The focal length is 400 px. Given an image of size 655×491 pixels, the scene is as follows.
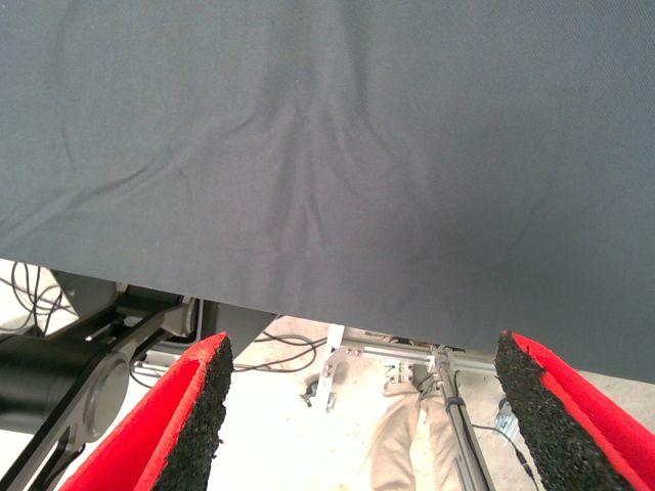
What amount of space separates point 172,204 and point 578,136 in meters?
0.264

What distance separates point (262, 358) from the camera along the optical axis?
1.556 m

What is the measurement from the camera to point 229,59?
0.228 m

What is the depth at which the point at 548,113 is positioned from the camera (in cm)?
23.6

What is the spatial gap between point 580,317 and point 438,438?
1131 millimetres

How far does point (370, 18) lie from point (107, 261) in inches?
9.33

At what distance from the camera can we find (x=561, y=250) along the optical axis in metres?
0.271

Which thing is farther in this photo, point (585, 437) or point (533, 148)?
point (533, 148)

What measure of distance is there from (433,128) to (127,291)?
33.21 inches

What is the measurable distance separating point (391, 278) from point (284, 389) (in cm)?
145.5

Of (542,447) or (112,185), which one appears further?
(112,185)

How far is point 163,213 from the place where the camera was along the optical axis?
0.876 ft

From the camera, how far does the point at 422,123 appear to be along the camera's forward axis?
24.1 centimetres

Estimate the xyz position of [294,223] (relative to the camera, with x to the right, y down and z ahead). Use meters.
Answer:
(-0.024, -0.020, 0.270)

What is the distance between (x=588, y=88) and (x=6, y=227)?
15.38 inches

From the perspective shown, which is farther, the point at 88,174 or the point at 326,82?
the point at 88,174

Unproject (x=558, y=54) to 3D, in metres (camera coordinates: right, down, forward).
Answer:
(0.131, -0.114, 0.224)

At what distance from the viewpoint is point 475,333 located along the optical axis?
0.301 meters

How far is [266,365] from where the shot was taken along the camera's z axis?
156.9cm

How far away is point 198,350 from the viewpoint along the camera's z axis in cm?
8.6

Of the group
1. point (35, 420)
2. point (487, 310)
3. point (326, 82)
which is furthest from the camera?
point (35, 420)

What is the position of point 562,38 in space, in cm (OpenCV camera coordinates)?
(13.1, -12.2, 22.0)

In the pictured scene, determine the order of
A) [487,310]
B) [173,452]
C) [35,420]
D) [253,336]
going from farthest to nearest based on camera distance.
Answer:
[253,336], [35,420], [487,310], [173,452]
